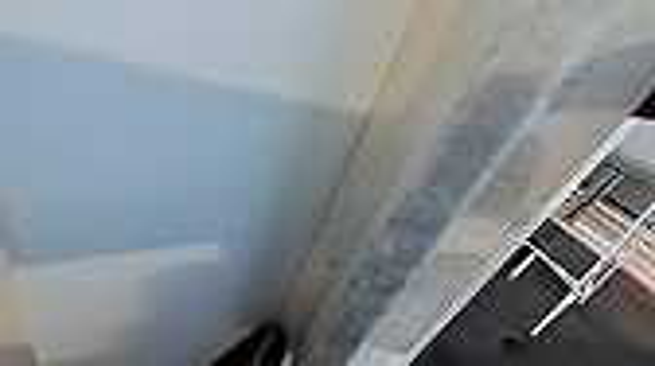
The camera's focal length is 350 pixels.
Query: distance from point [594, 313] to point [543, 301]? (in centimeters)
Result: 28
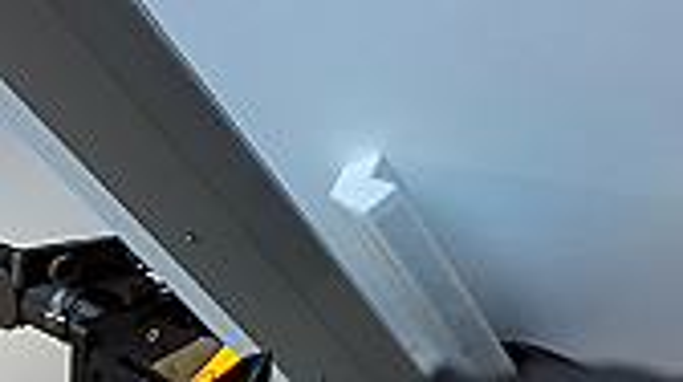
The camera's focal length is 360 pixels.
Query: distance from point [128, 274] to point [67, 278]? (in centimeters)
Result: 4
